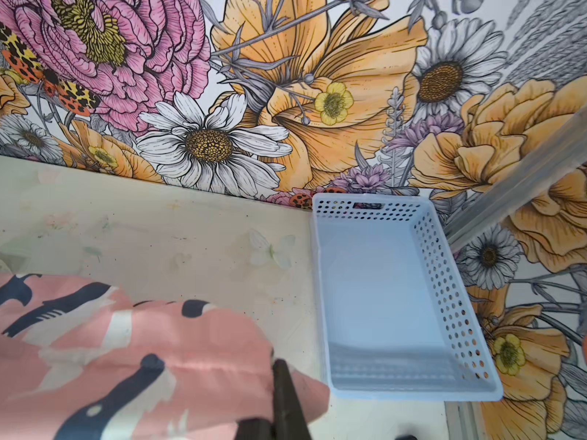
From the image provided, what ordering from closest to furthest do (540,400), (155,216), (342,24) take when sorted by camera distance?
1. (342,24)
2. (540,400)
3. (155,216)

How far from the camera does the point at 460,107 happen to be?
0.396m

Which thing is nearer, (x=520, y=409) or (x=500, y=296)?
(x=520, y=409)

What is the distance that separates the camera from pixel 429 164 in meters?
0.482

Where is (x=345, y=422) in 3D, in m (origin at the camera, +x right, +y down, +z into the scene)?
(0.082, 0.304, 0.390)

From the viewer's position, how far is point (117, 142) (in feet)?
1.698

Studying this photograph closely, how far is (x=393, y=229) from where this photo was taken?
0.591 meters

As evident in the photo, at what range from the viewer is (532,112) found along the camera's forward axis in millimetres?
393

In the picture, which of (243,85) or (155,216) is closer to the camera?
(243,85)

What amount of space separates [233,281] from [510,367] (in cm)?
49.9

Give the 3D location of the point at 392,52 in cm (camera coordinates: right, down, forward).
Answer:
(12.7, -20.5, 34.7)

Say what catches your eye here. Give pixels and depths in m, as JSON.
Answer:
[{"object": "light blue plastic basket", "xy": [440, 267], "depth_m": 0.499}]

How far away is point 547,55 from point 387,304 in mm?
399

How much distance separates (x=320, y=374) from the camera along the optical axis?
0.418 meters

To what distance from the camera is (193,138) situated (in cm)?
48.8

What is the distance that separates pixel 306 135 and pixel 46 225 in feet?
1.919

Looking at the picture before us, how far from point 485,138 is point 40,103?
0.814 meters

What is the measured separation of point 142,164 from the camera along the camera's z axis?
0.563m
